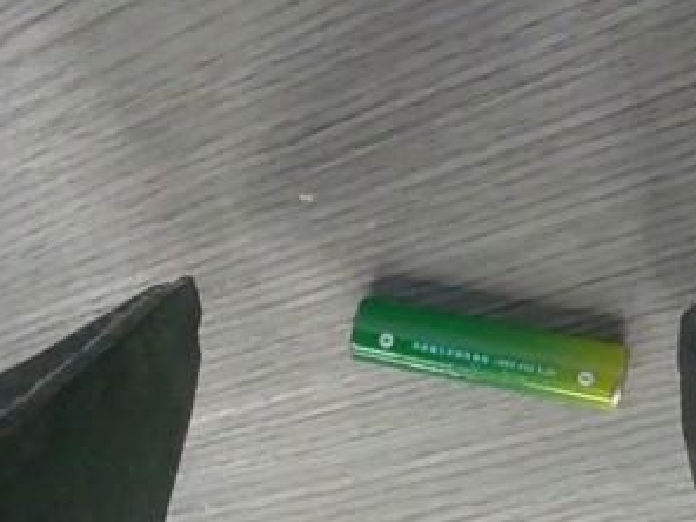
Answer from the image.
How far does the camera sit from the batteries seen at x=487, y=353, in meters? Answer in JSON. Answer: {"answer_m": 0.16}
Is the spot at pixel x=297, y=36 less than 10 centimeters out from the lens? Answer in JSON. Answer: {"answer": false}
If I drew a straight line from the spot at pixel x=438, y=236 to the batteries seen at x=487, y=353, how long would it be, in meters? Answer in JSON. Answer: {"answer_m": 0.02}
